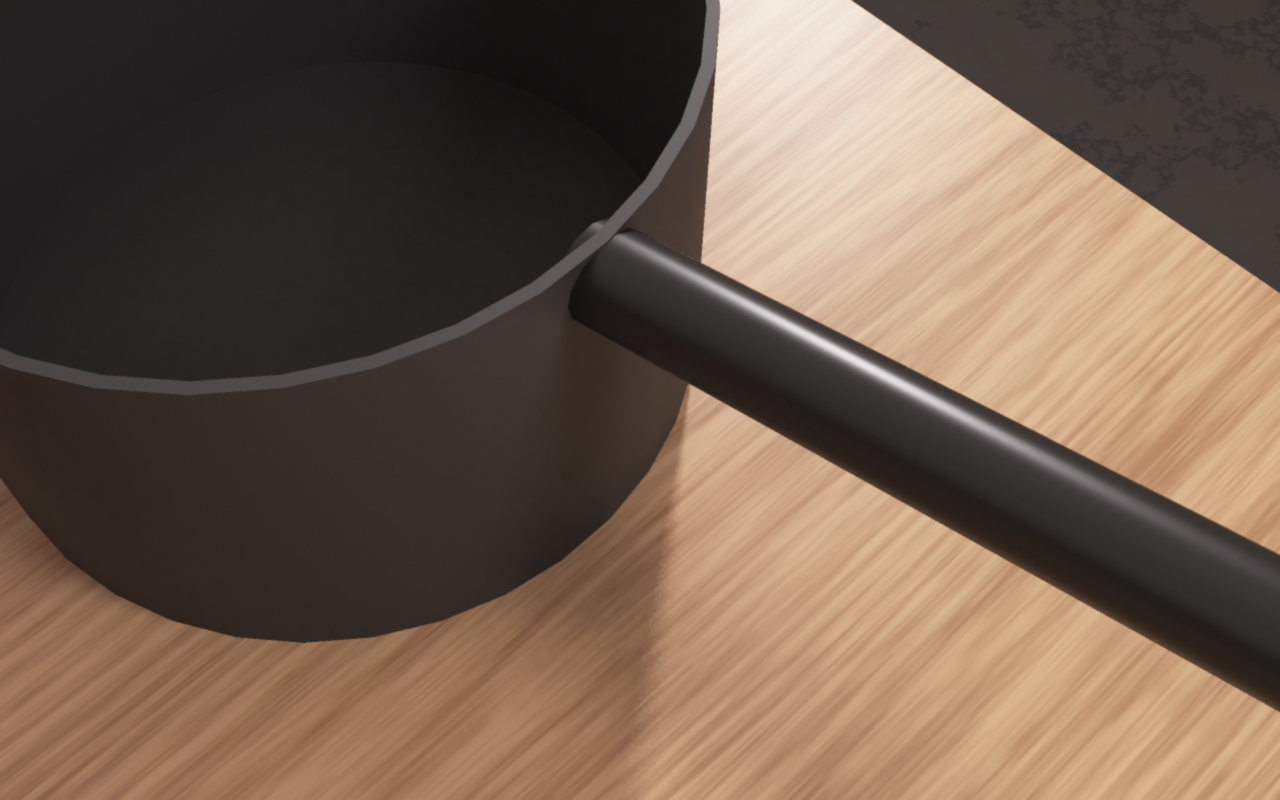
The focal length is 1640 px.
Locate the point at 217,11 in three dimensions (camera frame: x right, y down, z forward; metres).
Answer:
(-0.122, -0.112, 0.472)

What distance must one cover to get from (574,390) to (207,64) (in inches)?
7.86

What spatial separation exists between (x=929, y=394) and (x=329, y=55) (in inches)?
10.90

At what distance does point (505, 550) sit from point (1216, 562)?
7.10 inches

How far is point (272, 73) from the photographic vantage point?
0.497m

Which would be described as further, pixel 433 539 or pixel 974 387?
pixel 974 387

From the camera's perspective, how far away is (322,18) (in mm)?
485

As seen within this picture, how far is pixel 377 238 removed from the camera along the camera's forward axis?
1.518 ft

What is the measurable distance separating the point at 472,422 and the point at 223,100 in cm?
20.5

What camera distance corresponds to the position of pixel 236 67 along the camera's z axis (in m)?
0.490

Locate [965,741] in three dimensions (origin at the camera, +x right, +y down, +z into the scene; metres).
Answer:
(0.076, 0.080, 0.384)

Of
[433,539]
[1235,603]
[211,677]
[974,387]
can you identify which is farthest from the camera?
[974,387]

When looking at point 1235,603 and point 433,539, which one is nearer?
point 1235,603

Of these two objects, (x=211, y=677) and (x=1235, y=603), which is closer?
(x=1235, y=603)

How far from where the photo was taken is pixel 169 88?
0.483 m

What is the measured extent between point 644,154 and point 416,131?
2.82 inches

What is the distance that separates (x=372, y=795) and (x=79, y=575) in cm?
9.7

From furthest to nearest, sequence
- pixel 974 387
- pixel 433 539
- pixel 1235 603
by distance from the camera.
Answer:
1. pixel 974 387
2. pixel 433 539
3. pixel 1235 603

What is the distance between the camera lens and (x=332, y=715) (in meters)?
0.389

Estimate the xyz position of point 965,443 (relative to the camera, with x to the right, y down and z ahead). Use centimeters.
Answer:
(5.5, 0.7, 27.6)

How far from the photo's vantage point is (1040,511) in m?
0.267

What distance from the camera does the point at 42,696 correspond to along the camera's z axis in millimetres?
393

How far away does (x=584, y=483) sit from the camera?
1.279 ft
